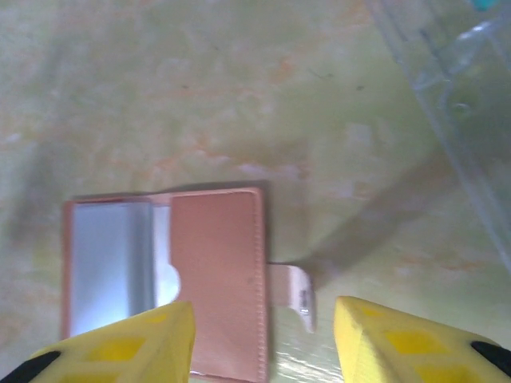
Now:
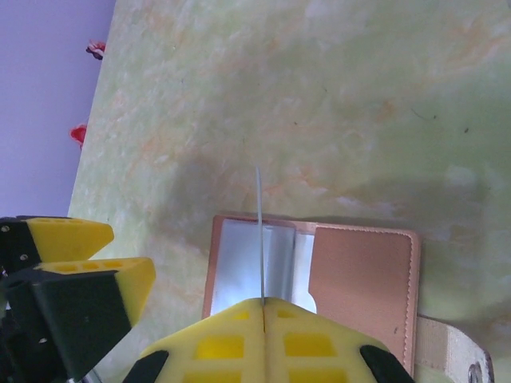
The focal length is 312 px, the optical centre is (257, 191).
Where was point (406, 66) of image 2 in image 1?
[299, 23]
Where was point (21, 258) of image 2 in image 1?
out of view
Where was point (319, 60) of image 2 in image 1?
[206, 14]
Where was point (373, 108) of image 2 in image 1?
[269, 67]
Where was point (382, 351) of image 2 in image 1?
on the gripper
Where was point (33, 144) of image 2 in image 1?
out of view
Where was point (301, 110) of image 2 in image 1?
[190, 71]
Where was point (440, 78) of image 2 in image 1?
[332, 36]
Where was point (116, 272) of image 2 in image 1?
out of view
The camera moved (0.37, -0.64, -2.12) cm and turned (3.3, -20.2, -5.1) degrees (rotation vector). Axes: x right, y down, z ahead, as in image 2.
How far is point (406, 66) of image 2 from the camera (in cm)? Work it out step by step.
Same point in image 1: (299, 23)
Lens distortion: small
Corrected for the turn = (299, 23) rotated by (-3.3, 20.2, 5.1) degrees = (435, 36)
Shift in y = 36 - 66 = -30 px
Pixels from centre = 36 - 191 = -155 px
Depth = (focal length × move down - pixels from centre × move ahead) / shift = (312 × (-0.64) - (-155) × (-2.12)) / (-30) = (-199.68 - 328.6) / (-30) = -528.28 / (-30) = 17.6 cm
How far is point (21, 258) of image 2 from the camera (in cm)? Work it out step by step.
Same point in image 1: out of view, so can't triangulate
Depth ≈ 23.5 cm
